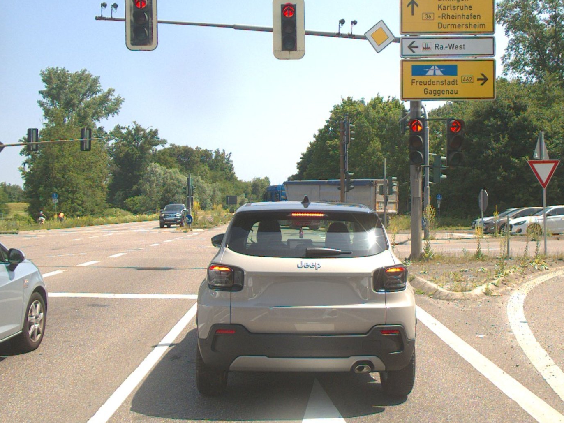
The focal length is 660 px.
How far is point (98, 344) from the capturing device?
727 centimetres

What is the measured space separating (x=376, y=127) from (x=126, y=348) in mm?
64329

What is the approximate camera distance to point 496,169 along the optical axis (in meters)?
53.8

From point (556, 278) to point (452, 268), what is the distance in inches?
85.9

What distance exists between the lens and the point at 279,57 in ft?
54.4

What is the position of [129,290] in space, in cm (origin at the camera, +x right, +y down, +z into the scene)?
(-271, 134, 1192)

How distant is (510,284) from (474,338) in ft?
17.4

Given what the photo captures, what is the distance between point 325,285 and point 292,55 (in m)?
12.4

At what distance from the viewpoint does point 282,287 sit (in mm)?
5020

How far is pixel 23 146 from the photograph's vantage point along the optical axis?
136ft

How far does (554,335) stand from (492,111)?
165 feet

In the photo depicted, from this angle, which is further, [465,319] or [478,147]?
[478,147]

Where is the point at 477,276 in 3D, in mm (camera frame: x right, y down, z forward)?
(3934, 1245, 13200)

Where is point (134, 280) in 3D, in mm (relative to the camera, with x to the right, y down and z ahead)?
(-2954, 1332, 13470)

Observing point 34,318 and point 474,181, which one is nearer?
point 34,318

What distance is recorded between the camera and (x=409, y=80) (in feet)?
54.5

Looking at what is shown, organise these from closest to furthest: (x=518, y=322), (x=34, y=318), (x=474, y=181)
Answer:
(x=34, y=318) < (x=518, y=322) < (x=474, y=181)

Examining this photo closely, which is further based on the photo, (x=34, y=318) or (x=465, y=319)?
(x=465, y=319)

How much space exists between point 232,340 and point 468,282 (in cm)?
793

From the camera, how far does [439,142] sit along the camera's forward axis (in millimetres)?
67466

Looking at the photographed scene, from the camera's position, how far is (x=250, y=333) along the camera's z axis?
191 inches

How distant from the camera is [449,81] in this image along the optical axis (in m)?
16.6

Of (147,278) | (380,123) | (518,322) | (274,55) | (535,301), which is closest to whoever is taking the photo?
(518,322)
